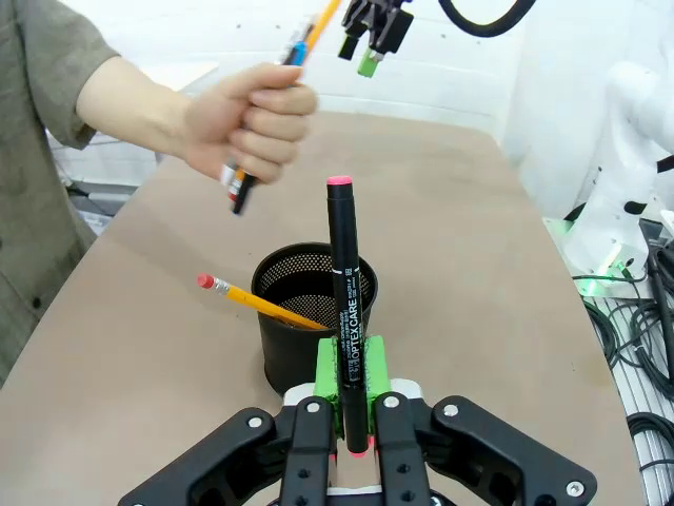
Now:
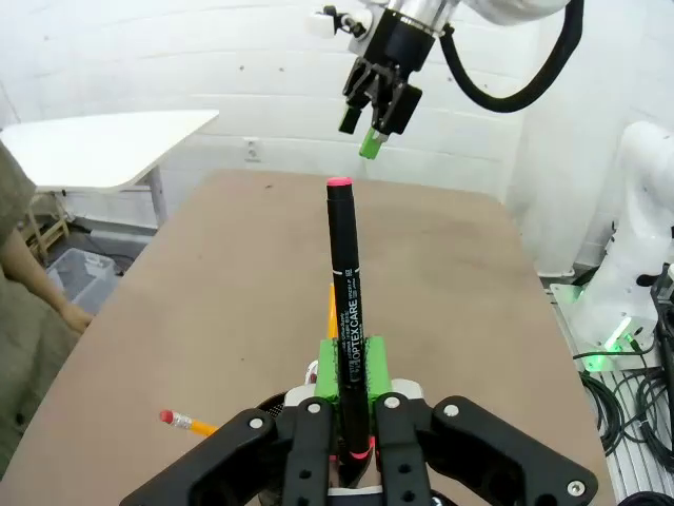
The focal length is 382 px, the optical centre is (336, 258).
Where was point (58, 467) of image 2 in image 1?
[65, 359]
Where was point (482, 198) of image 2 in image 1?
[475, 132]
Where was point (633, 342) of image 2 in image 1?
[625, 271]
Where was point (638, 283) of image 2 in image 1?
[626, 209]
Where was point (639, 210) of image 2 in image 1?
[624, 140]
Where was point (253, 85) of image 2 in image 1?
[250, 42]
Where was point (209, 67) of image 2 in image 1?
[207, 26]
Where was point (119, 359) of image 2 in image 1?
[131, 259]
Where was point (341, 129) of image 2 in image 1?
[340, 55]
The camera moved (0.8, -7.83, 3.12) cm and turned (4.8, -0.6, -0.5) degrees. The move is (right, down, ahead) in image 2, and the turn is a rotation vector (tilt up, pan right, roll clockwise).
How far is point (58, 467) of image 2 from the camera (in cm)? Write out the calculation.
Same point in image 1: (65, 359)
Lens distortion: too large to triangulate
Estimated depth ≈ 24.6 cm
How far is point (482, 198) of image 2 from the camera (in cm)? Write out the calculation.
Same point in image 1: (475, 132)
Lens distortion: too large to triangulate
Estimated depth ≈ 71.1 cm
